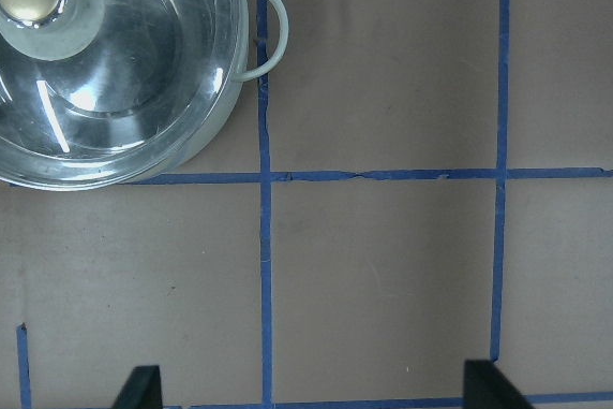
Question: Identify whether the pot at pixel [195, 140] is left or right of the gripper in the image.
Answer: Left.

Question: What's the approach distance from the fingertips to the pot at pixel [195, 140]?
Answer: Approx. 9 in.

